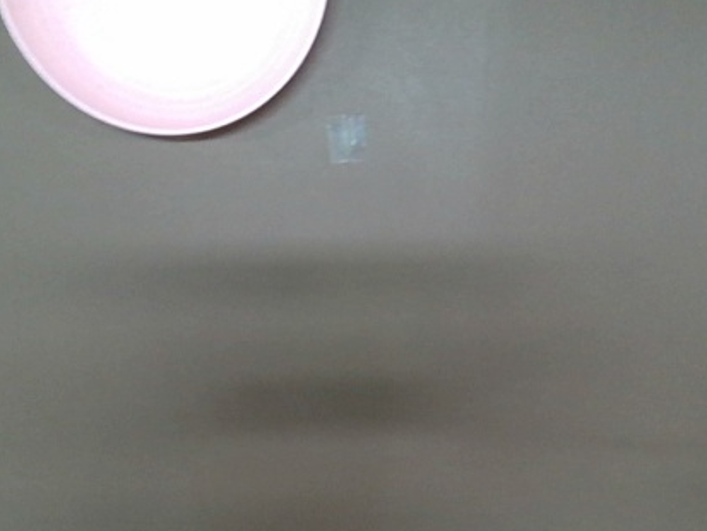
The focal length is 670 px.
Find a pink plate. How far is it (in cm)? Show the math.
Location: (166, 14)
Edge pixels: (2, 17), (322, 17)
Size in the image = 322 - 2 = 320 px
Real size: about 18.9 cm
Depth = focal length * real size / size in the image = 670 * 18.9 / 320 = 39.6 cm
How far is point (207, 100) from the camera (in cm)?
41.4
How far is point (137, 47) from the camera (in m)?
0.411
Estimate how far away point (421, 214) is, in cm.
44.6
